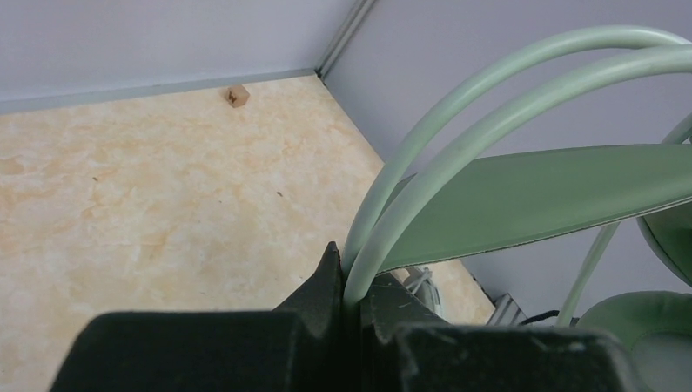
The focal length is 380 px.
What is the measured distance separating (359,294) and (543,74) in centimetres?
71.2

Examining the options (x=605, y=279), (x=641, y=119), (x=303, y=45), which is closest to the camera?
(x=641, y=119)

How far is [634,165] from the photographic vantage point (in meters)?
0.108

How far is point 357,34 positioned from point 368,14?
54 mm

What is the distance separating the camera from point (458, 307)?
0.772 metres

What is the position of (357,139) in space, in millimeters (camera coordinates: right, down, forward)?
(27, -133, 897)

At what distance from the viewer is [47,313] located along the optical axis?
1.374ft

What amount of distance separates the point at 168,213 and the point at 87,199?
101mm

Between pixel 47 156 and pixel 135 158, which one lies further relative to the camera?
pixel 135 158

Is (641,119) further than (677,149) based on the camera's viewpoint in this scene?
Yes

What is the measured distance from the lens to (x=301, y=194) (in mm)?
712

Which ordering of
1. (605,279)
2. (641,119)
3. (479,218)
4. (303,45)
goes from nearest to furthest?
(479,218), (641,119), (605,279), (303,45)

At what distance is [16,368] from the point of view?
0.384m

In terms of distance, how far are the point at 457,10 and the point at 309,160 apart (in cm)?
42.3

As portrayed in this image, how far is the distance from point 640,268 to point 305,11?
2.690ft

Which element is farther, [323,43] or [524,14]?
[323,43]

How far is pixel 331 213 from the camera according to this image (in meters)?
0.724

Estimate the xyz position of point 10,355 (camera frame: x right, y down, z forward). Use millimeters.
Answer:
(-343, 163, 386)

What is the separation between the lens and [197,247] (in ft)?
1.801

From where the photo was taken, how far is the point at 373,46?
893 mm

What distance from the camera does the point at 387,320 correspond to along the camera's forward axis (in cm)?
7.9

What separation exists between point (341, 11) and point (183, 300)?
26.92 inches

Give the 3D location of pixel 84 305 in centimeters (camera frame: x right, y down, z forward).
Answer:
(-30.6, 12.8, 44.0)
